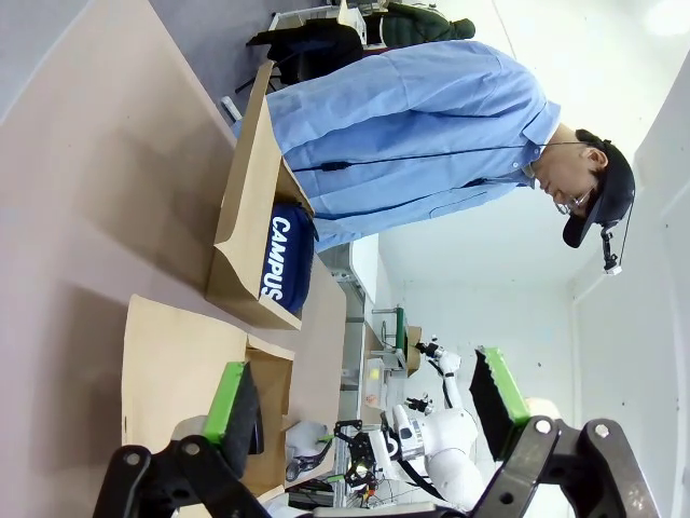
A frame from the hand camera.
Give me the range from the camera to the spot at (x=542, y=234). Measure in centimetres.
Answer: 308.8
How far off is the spot at (x=343, y=312) from whoever took this picture, in centimetres?
Answer: 130.0
Can you tell how far the navy pouch at (x=283, y=260) is from the camera, in centimetres?
Answer: 67.4
What's the camera's distance to the spot at (x=316, y=277), in centimetres?
Answer: 102.7
